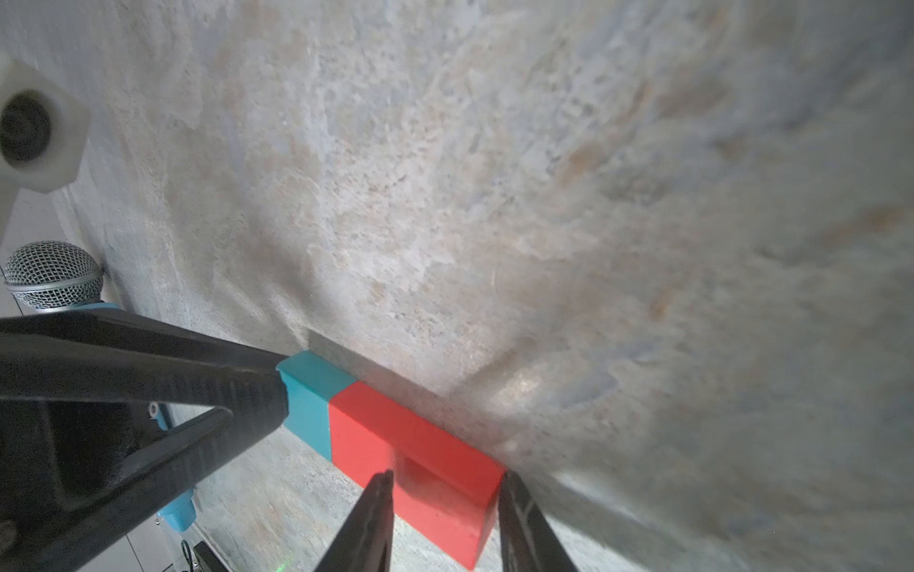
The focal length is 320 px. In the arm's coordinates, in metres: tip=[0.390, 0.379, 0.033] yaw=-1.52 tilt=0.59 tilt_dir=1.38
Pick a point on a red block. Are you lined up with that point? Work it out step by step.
Red block: pixel (411, 430)
Where the gripper would land: (446, 483)
Offset right in the image ≈ -0.016 m
Offset up in the image ≈ 0.008 m
Image right, in the arm's axes = (cos(yaw), sin(yaw)) = (cos(-1.52), sin(-1.52)) = (0.051, -0.999)
Image up, in the arm's axes = (-sin(yaw), cos(yaw)) = (0.999, 0.051)
Move = offset right * image right + offset up * image up = -0.016 * (0.051, -0.999) + 0.008 * (0.999, 0.051) = (0.007, 0.016) m
New position = tip + move = (0.390, 0.379) + (0.007, 0.016) = (0.397, 0.395) m
Distance to move = sqrt(0.007^2 + 0.016^2) = 0.017 m
Lined up (within 0.02 m)? 0.017 < 0.02, so yes
